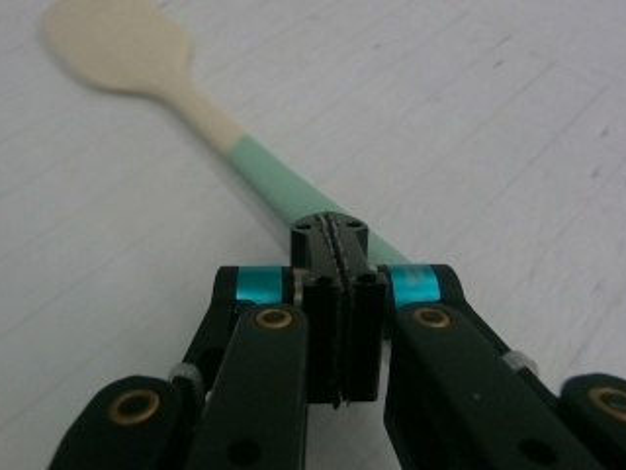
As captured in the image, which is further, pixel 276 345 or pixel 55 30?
pixel 55 30

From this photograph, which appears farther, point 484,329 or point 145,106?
point 145,106

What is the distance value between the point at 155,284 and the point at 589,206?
0.127 m

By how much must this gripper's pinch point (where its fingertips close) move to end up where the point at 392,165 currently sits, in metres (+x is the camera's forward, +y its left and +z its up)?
(0.021, -0.024, 0.028)

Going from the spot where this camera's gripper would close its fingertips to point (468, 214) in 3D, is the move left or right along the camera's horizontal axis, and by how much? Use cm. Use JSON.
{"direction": "right", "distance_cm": 4.5}

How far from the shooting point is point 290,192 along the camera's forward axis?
0.126m

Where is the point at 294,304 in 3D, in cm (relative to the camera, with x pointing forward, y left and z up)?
(7.7, 0.4, -1.3)

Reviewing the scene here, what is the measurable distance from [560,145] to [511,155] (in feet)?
0.059

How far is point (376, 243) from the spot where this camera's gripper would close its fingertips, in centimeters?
1.8

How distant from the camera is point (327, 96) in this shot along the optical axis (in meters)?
0.146

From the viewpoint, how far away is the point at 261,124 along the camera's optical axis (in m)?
0.138

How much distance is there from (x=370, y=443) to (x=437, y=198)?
71 mm

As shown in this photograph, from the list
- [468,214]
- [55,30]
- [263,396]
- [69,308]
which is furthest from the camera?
[55,30]

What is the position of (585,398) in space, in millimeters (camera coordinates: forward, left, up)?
(56, -34, -20)

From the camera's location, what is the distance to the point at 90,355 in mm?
99

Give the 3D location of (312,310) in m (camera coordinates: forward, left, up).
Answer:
(0.075, 0.000, -0.013)

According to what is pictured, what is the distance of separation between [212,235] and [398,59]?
0.097 metres

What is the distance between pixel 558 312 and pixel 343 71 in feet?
0.335

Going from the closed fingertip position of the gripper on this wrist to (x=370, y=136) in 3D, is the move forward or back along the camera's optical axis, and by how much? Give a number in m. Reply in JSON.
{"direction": "forward", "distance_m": 0.026}

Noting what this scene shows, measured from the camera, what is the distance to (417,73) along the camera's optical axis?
156 mm

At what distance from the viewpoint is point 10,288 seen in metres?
0.105

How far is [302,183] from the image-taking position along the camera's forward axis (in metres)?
0.128

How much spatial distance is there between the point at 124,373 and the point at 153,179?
0.185 feet

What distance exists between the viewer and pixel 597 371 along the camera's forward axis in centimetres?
10.8

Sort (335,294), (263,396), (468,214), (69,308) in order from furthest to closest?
(468,214) > (69,308) > (335,294) > (263,396)

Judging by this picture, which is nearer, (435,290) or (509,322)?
(435,290)

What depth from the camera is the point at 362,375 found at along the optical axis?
78 millimetres
